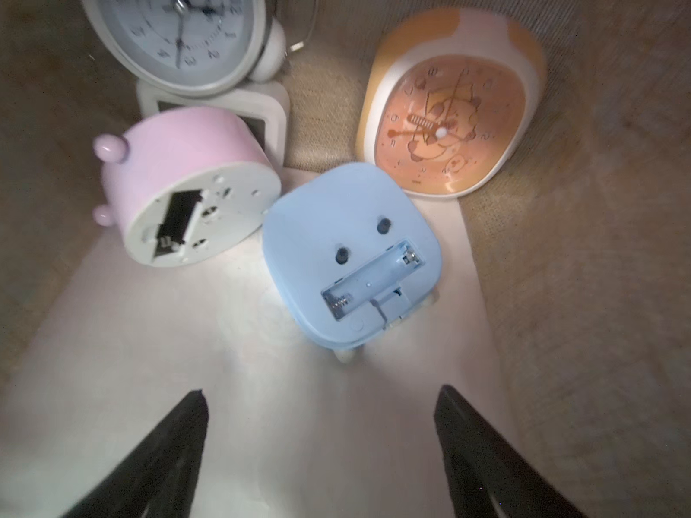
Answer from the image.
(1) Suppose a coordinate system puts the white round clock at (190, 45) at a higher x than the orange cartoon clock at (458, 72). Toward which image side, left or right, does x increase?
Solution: Left
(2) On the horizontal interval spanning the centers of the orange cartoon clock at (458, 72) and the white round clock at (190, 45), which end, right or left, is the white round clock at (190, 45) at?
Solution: Left
